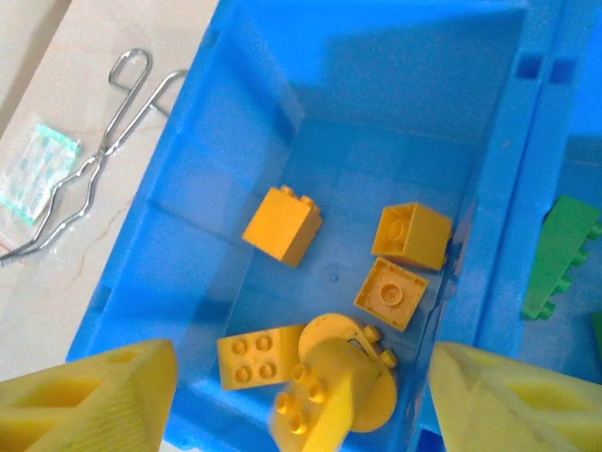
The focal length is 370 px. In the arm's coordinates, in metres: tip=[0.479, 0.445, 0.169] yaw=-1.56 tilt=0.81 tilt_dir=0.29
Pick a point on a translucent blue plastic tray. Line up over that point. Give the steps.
Translucent blue plastic tray: pixel (369, 105)
Where the gripper would land: (359, 349)
Offset right in the image ≈ 0.012 m
Offset up in the image ≈ 0.148 m
Image right, in the arm's axes = (cos(yaw), sin(yaw)) = (cos(-1.56), sin(-1.56)) = (0.011, -1.000)
Image up, in the arm's axes = (-sin(yaw), cos(yaw)) = (1.000, 0.011)
Move = offset right × image right + offset up × image up = 0.012 × (0.011, -1.000) + 0.148 × (1.000, 0.011) = (0.148, -0.010) m
Goal = tip + move = (0.479, 0.445) + (0.148, -0.010) = (0.627, 0.435) m
Distance to move = √(0.148² + (-0.010)²) = 0.148 m
Lined up to begin with (within 0.02 m)? 0.148 ≥ 0.02, so no
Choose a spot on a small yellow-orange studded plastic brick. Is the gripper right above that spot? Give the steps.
Small yellow-orange studded plastic brick: pixel (391, 292)
Where the gripper would land: (359, 349)
Offset right in the image ≈ 0.016 m
Offset up in the image ≈ 0.032 m
Image right, in the arm's axes = (cos(yaw), sin(yaw)) = (cos(-1.56), sin(-1.56)) = (0.011, -1.000)
Image up, in the arm's axes = (-sin(yaw), cos(yaw)) = (1.000, 0.011)
Move = offset right × image right + offset up × image up = 0.016 × (0.011, -1.000) + 0.032 × (1.000, 0.011) = (0.032, -0.016) m
Goal = tip + move = (0.479, 0.445) + (0.032, -0.016) = (0.511, 0.429) m
Distance to move = √(0.032² + (-0.016)²) = 0.036 m
Lined up (within 0.02 m)? 0.036 ≥ 0.02, so no
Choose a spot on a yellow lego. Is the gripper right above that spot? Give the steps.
Yellow lego: pixel (283, 228)
Where the gripper would land: (359, 349)
Offset right in the image ≈ -0.045 m
Offset up in the image ≈ 0.070 m
Image right, in the arm's axes = (cos(yaw), sin(yaw)) = (cos(-1.56), sin(-1.56)) = (0.011, -1.000)
Image up, in the arm's axes = (-sin(yaw), cos(yaw)) = (1.000, 0.011)
Move = offset right × image right + offset up × image up = -0.045 × (0.011, -1.000) + 0.070 × (1.000, 0.011) = (0.070, 0.046) m
Goal = tip + move = (0.479, 0.445) + (0.070, 0.046) = (0.549, 0.491) m
Distance to move = √(0.070² + 0.046²) = 0.084 m
Lined up (within 0.02 m)? 0.084 ≥ 0.02, so no
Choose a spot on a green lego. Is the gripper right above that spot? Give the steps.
Green lego: pixel (571, 223)
Where the gripper would land: (359, 349)
Offset right in the image ≈ 0.108 m
Offset up in the image ≈ 0.061 m
Image right, in the arm's axes = (cos(yaw), sin(yaw)) = (cos(-1.56), sin(-1.56)) = (0.011, -1.000)
Image up, in the arm's axes = (-sin(yaw), cos(yaw)) = (1.000, 0.011)
Move = offset right × image right + offset up × image up = 0.108 × (0.011, -1.000) + 0.061 × (1.000, 0.011) = (0.062, -0.107) m
Goal = tip + move = (0.479, 0.445) + (0.062, -0.107) = (0.541, 0.338) m
Distance to move = √(0.062² + (-0.107)²) = 0.124 m
Lined up (within 0.02 m)? 0.124 ≥ 0.02, so no
